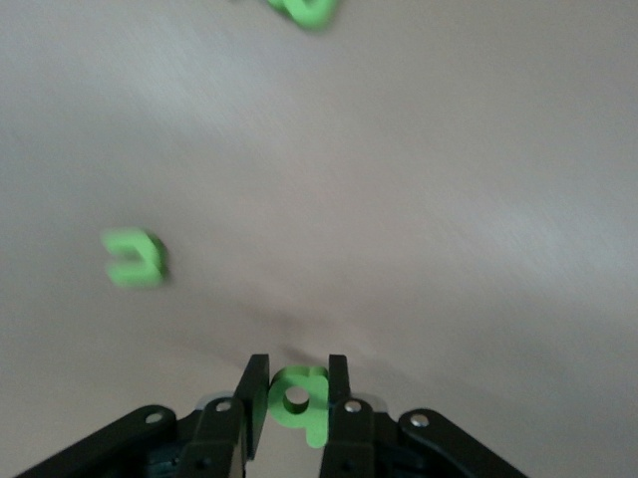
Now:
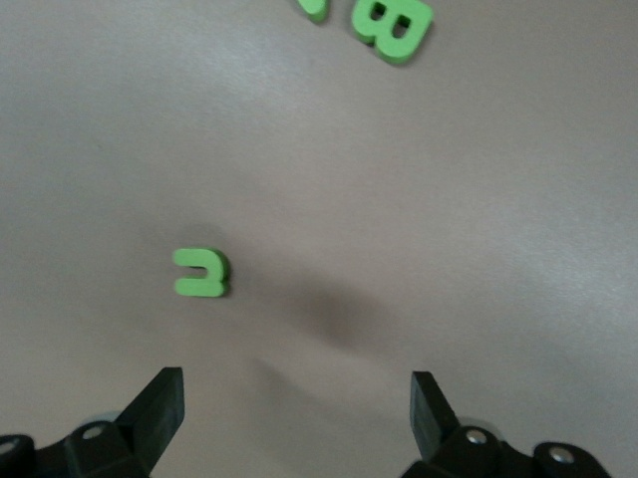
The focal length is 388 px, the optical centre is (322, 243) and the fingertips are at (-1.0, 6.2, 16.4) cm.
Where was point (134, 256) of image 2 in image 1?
[66, 249]
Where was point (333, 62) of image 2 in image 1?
[249, 34]
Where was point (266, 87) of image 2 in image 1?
[184, 63]
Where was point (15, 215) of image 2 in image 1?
out of view
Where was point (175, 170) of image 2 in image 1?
[100, 156]
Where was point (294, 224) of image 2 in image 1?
[226, 199]
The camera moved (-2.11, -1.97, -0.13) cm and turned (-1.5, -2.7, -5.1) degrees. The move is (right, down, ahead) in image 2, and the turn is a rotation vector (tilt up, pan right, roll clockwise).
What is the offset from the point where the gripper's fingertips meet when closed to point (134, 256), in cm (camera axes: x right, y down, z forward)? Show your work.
In image 1: (66, 249)
Lens distortion: small
With the camera's turn undone = (66, 249) rotated by (1.5, 2.7, 5.1) degrees = (92, 217)
Shift in x = 92 - 134 = -42 px
Pixels from centre = 92 - 322 = -230 px
Depth = (focal length * move right - pixels from centre * move ahead) / shift = (388 * (-2.11) - (-230) * (-0.13)) / (-42) = (-818.68 - 29.9) / (-42) = -848.58 / (-42) = 20.2 cm
Right of the camera = (x - centre x) * depth / focal length = (134 - 322) * 20.2 / 388 = -9.8 cm
Down from the camera = (y - centre y) * depth / focal length = (256 - 243) * 20.2 / 388 = 0.7 cm
From the fingertips = (right, down, depth) - fingertips = (-9.8, 0.7, 20.2) - (-1.0, 6.2, 16.4) = (-8.8, -5.5, 3.8) cm
Between the fingers? no
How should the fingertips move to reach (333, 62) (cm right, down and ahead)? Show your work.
In image 1: (249, 34)
Lens distortion: small
With the camera's turn undone = (249, 34) rotated by (1.5, 2.7, 5.1) degrees = (286, 17)
Shift in x = 286 - 333 = -47 px
Pixels from centre = 286 - 322 = -36 px
Depth = (focal length * move right - pixels from centre * move ahead) / shift = (388 * (-2.11) - (-36) * (-0.13)) / (-47) = (-818.68 - 4.68) / (-47) = -823.36 / (-47) = 17.5 cm
Right of the camera = (x - centre x) * depth / focal length = (333 - 322) * 17.5 / 388 = 0.5 cm
Down from the camera = (y - centre y) * depth / focal length = (62 - 243) * 17.5 / 388 = -8.2 cm
From the fingertips = (right, down, depth) - fingertips = (0.5, -8.2, 17.5) - (-1.0, 6.2, 16.4) = (1.5, -14.4, 1.1) cm
Between the fingers? no
